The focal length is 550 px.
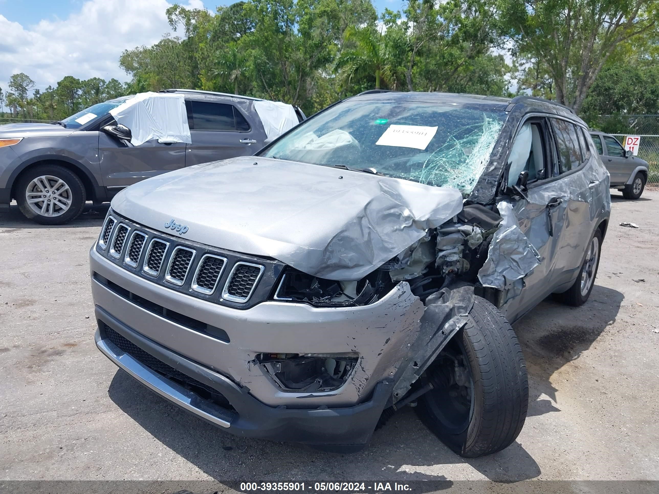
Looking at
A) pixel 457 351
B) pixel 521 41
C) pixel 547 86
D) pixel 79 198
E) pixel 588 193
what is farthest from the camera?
pixel 547 86

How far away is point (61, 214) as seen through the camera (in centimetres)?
763

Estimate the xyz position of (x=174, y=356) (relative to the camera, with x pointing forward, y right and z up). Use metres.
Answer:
(2.51, -0.71, -0.50)

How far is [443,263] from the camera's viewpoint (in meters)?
2.91

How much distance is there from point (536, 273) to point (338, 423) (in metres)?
2.03

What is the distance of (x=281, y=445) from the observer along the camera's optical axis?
288 centimetres

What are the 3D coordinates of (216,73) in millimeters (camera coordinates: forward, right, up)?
(36844, -7520, 11617)

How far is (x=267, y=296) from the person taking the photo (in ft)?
7.57

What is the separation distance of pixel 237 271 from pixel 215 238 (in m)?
0.20

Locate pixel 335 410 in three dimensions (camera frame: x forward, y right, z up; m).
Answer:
(2.41, 0.03, -0.71)

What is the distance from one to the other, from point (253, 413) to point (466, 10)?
25507 mm

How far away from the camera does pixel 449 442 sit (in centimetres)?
291

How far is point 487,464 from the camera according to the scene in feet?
9.45

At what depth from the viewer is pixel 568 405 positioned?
144 inches

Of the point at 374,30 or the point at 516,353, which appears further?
the point at 374,30

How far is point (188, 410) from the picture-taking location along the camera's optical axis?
8.16ft

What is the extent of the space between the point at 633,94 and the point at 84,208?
35658 mm

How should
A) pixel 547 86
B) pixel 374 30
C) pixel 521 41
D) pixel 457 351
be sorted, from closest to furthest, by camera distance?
1. pixel 457 351
2. pixel 521 41
3. pixel 374 30
4. pixel 547 86

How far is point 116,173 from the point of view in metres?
7.80

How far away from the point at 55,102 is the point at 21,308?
6727cm

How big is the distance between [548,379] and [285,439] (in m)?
2.36

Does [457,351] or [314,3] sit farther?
[314,3]

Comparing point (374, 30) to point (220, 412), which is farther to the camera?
point (374, 30)
